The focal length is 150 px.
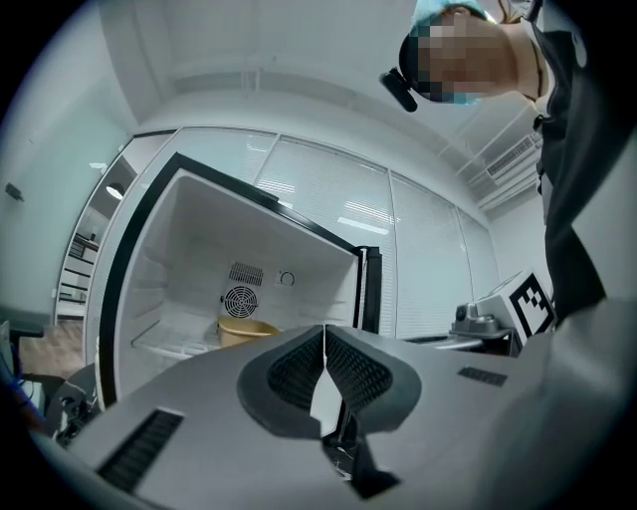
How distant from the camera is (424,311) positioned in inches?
36.67

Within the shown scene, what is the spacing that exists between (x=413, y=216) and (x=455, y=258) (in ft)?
2.103

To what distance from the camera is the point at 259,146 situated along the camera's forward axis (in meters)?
1.021

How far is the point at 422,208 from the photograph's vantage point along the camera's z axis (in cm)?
126.7

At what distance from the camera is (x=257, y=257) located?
38.9 cm

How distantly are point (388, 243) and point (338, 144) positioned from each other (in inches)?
39.70

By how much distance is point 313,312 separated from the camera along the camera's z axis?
394 millimetres

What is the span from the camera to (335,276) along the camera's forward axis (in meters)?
0.373

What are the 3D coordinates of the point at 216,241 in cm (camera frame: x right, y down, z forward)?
(-25.0, -3.0, 31.7)

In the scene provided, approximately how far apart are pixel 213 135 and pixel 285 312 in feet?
5.150

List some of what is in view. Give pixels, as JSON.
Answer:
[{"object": "container", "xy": [244, 332]}]

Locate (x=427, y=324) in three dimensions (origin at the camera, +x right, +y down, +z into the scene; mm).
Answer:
(780, 514, 908)

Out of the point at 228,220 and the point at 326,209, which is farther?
the point at 326,209

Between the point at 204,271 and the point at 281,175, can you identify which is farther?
the point at 281,175

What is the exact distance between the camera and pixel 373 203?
1.109 meters

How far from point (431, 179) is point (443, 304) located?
1.431 meters

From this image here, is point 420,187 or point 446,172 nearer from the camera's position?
point 420,187

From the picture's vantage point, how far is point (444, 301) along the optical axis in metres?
1.011
